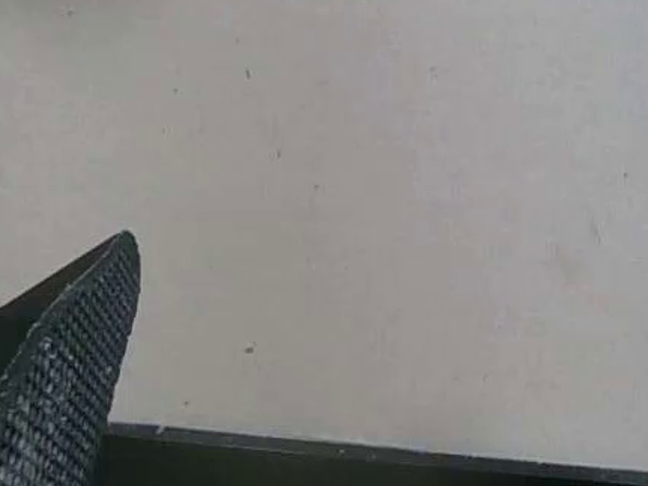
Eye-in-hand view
What's the distance from my viewpoint to pixel [472, 182]?
A: 23.2 centimetres
B: 45.3 centimetres
Answer:
B: 45.3 centimetres
Please report the distance between the lens and pixel [169, 3].
A: 61.8 centimetres
B: 43.4 centimetres
Answer:
B: 43.4 centimetres
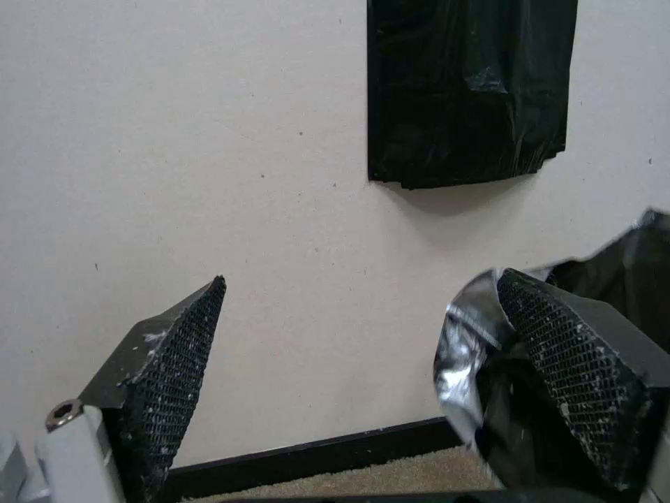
What's the distance from my viewpoint to pixel [389, 426]?
A: 107.6 centimetres
B: 63.3 centimetres
C: 311.6 centimetres
D: 183.1 centimetres
Answer:
B: 63.3 centimetres
Please report the distance between the lens and pixel [280, 140].
A: 49.7 centimetres
B: 28.7 centimetres
Answer:
A: 49.7 centimetres
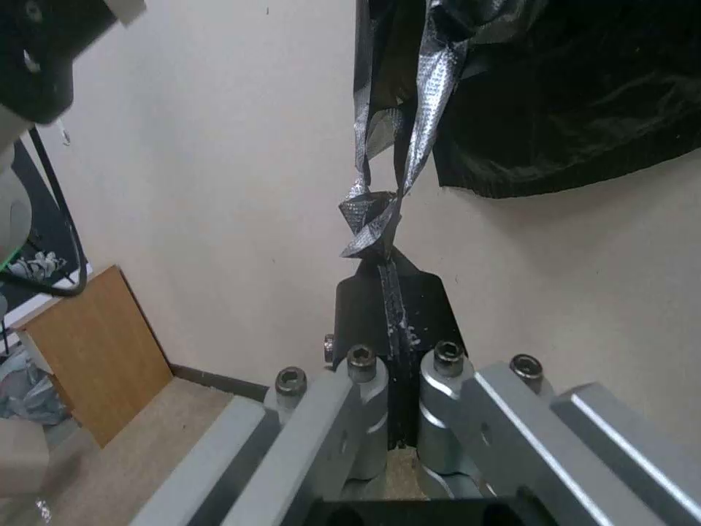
What's the distance from my viewpoint to pixel [372, 241]?
A: 9.8 centimetres
B: 14.8 centimetres
Answer:
B: 14.8 centimetres
Please report the distance between the lens and pixel [398, 300].
A: 13.3 centimetres
B: 24.2 centimetres
C: 80.8 centimetres
D: 44.2 centimetres
Answer:
A: 13.3 centimetres
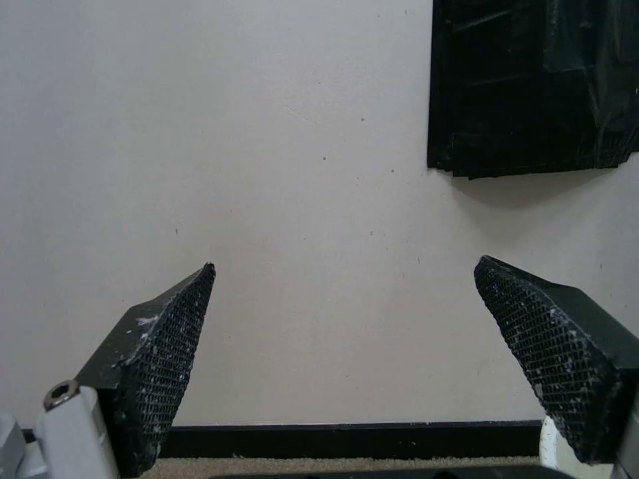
What's the distance from my viewpoint to pixel [18, 271]?
A: 20.1 centimetres
B: 59.9 centimetres
C: 11.7 centimetres
D: 34.7 centimetres
Answer:
B: 59.9 centimetres
Please report the distance between the lens and pixel [609, 279].
A: 27.8 centimetres
B: 51.0 centimetres
C: 15.1 centimetres
D: 8.2 centimetres
Answer:
B: 51.0 centimetres
